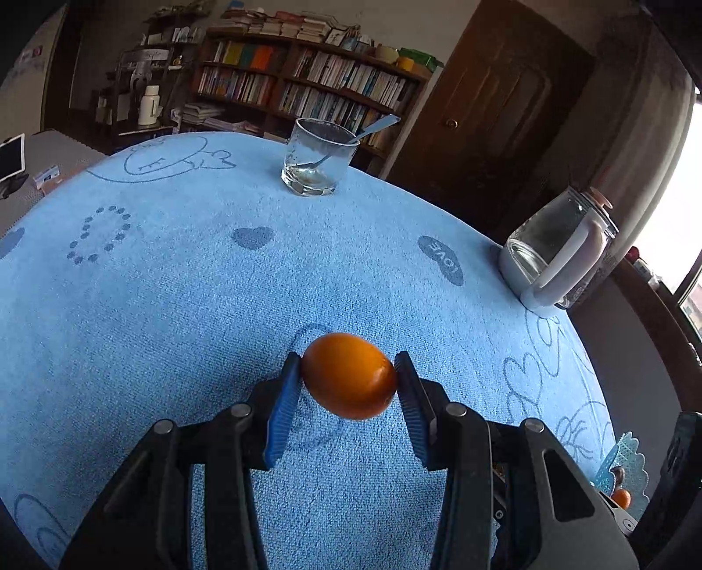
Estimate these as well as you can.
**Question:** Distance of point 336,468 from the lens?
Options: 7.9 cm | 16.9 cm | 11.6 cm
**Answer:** 11.6 cm

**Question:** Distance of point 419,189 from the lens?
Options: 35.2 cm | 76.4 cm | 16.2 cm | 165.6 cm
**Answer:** 165.6 cm

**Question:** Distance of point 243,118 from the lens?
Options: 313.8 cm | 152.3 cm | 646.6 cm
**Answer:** 152.3 cm

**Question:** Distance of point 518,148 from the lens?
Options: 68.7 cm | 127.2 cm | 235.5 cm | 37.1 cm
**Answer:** 127.2 cm

